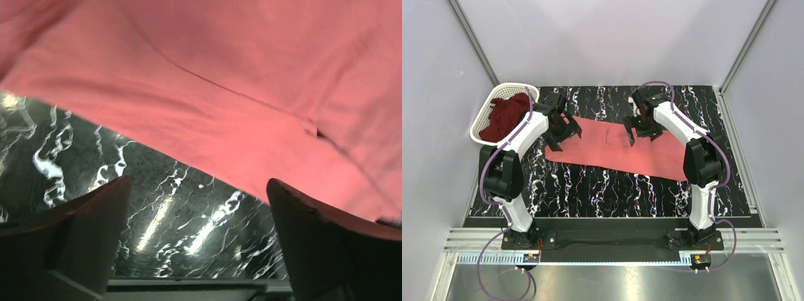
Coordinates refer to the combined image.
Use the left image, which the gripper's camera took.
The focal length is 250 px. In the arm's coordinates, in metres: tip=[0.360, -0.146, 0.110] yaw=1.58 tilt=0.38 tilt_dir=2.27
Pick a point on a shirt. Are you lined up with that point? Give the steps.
Shirt: pixel (239, 81)
Where the gripper would land: (168, 112)
Gap right in the image: about 0.066 m
Gap up in the image: about 0.024 m
Image right, in the arm's axes = (cos(yaw), sin(yaw)) = (cos(1.58), sin(1.58)) = (-0.009, 1.000)
Image up, in the arm's axes = (-sin(yaw), cos(yaw)) = (-1.000, -0.009)
Move = gap right * image right + gap up * image up = 0.066 * (-0.009, 1.000) + 0.024 * (-1.000, -0.009) = (-0.025, 0.066) m
Target = tip + move = (0.360, -0.146) + (-0.025, 0.066) = (0.335, -0.080) m
Length of the move = sqrt((-0.025)^2 + 0.066^2) = 0.071 m
Lined up (within 0.02 m)? 0.071 >= 0.02, so no
